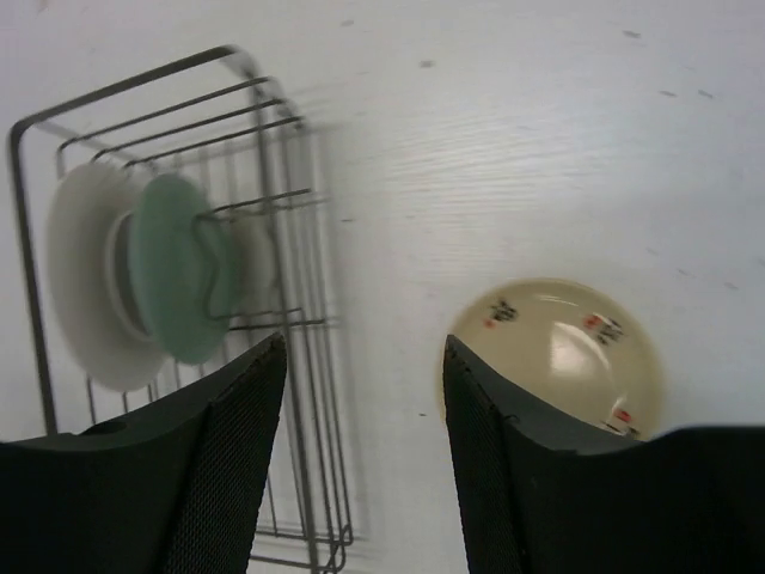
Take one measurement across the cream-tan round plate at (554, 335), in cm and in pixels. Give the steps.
Physical size ≈ 13.8 cm
Edges: (484, 297), (661, 396)
Size in the image = √((661 − 484)² + (396 − 297)²) = 203 px
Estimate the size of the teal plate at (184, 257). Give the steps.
Physical size ≈ 14.0 cm
Edges: (184, 179), (184, 362)
Size in the image = 362 − 179 = 183 px
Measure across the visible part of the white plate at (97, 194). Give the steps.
Physical size ≈ 16.5 cm
Edges: (83, 166), (118, 390)
Size in the image = √((118 − 83)² + (390 − 166)²) = 227 px
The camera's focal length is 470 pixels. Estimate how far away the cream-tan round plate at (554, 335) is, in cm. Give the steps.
Distance from the camera = focal length × physical size ÷ size in the image = 470 × 13.8 ÷ 203 = 32.0 cm
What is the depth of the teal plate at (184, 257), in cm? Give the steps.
Distance from the camera = focal length × physical size ÷ size in the image = 470 × 14.0 ÷ 183 = 36.0 cm
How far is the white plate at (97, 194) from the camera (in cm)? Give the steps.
Distance from the camera = focal length × physical size ÷ size in the image = 470 × 16.5 ÷ 227 = 34.2 cm
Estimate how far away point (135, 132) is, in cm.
47.8
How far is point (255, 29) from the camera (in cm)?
41.7
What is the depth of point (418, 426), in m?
0.39
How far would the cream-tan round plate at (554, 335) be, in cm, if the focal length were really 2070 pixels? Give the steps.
Distance from the camera = focal length × physical size ÷ size in the image = 2070 × 13.8 ÷ 203 = 140.7 cm
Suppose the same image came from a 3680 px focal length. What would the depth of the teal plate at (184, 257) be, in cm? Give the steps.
Distance from the camera = focal length × physical size ÷ size in the image = 3680 × 14.0 ÷ 183 = 281.5 cm
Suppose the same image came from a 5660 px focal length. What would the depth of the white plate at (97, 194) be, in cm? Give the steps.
Distance from the camera = focal length × physical size ÷ size in the image = 5660 × 16.5 ÷ 227 = 411.4 cm
